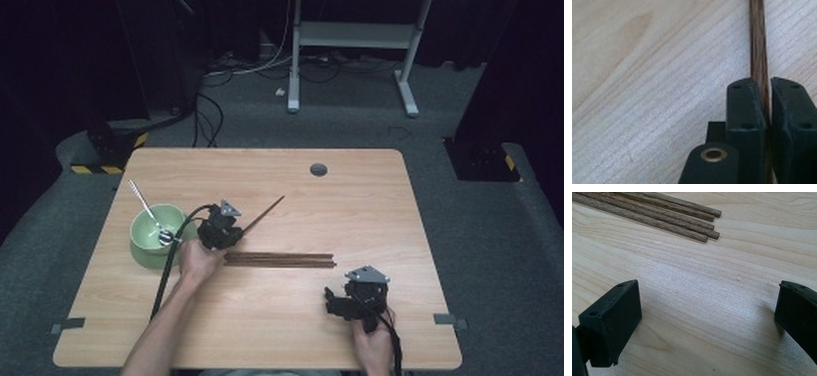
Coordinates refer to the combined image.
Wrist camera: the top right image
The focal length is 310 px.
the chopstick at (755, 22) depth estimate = 13.3cm
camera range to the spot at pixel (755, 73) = 12.4cm
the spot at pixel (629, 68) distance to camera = 13.4cm
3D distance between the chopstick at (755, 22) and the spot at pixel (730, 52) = 1.8cm
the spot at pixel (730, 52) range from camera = 13.0cm
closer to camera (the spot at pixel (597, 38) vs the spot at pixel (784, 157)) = the spot at pixel (784, 157)
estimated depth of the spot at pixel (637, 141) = 12.3cm
